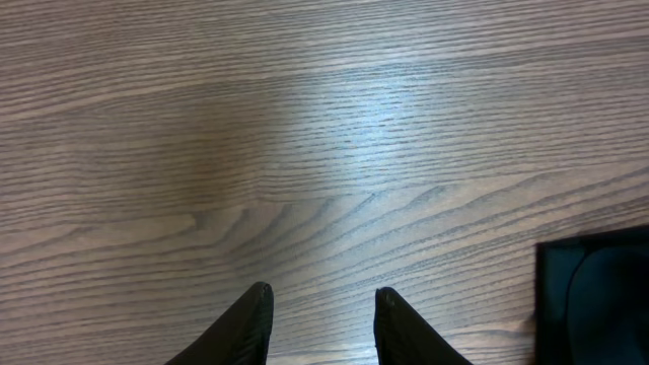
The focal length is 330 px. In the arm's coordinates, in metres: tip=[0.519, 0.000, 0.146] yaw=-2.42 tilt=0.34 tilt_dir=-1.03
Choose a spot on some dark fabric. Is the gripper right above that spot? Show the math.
Dark fabric: at (591, 267)
Where the gripper would land: (311, 203)
Offset right in the picture ≈ 0.228 m
Offset up in the picture ≈ -0.054 m
Picture right, in the arm's axes = (cos(yaw), sin(yaw)) = (cos(-2.42), sin(-2.42)) = (-0.751, -0.661)
Picture up, in the arm's axes = (-sin(yaw), cos(yaw)) = (0.661, -0.751)
Move = offset right * picture right + offset up * picture up = 0.228 * (-0.751, -0.661) + (-0.054) * (0.661, -0.751) = (-0.207, -0.110) m
New position = tip + move = (0.519, 0.000) + (-0.207, -0.110) = (0.312, -0.110) m
Length of the move = sqrt((-0.207)^2 + (-0.110)^2) = 0.234 m
Lined up (within 0.02 m)? 0.234 >= 0.02, so no
